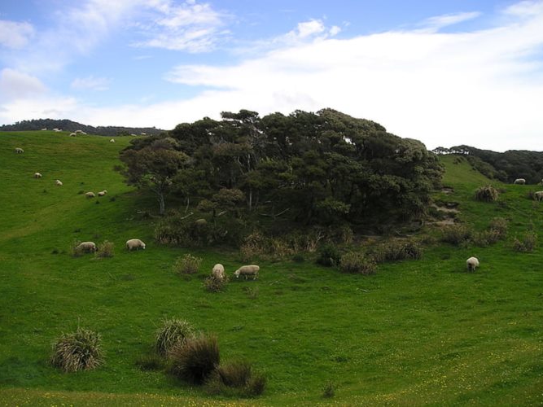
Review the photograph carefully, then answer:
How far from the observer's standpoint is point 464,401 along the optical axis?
37.1ft

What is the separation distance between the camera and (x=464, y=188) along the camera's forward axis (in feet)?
160

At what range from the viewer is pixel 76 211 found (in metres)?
47.8

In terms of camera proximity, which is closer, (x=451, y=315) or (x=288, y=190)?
(x=451, y=315)

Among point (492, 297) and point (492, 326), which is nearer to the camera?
point (492, 326)

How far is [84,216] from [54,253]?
411 inches

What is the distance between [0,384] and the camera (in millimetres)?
15495

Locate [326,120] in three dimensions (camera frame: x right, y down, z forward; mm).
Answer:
(5422, -8090, 41989)

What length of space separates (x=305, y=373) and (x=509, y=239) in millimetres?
25112

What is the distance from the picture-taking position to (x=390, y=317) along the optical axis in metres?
22.7

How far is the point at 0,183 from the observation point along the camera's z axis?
57987 millimetres

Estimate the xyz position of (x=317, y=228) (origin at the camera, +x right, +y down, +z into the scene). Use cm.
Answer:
(404, 216, 3736)

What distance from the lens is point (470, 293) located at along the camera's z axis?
81.2 feet

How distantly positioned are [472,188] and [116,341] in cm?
4294

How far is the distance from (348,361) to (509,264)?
17690 millimetres

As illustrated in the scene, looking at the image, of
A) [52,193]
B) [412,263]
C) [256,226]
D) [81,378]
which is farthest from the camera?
[52,193]

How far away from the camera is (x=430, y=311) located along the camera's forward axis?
2301cm

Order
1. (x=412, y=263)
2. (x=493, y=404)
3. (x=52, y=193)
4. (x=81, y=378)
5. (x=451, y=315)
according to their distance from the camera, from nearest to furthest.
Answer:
1. (x=493, y=404)
2. (x=81, y=378)
3. (x=451, y=315)
4. (x=412, y=263)
5. (x=52, y=193)

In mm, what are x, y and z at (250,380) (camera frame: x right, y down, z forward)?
(-774, 6496, 15801)

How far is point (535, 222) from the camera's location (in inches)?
1494

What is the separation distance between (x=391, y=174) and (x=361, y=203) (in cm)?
388

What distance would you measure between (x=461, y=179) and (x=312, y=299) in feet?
166

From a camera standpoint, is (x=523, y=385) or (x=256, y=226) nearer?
(x=523, y=385)
